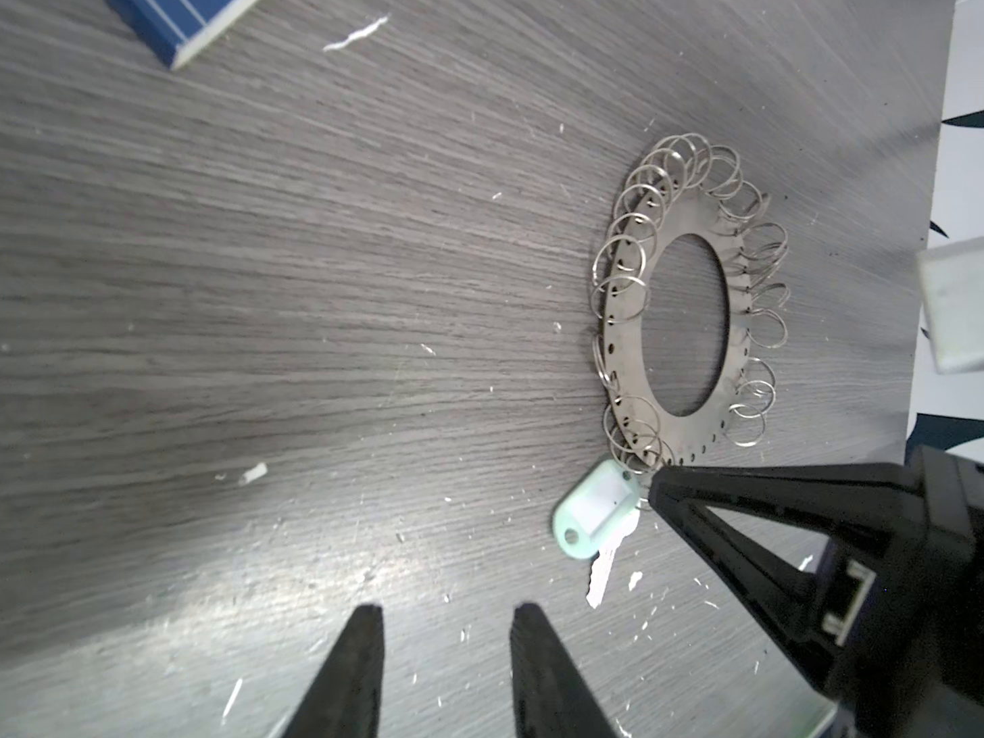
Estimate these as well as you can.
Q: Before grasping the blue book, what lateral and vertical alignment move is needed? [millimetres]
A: left: 55, up: 107
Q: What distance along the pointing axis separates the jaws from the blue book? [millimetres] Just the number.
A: 56
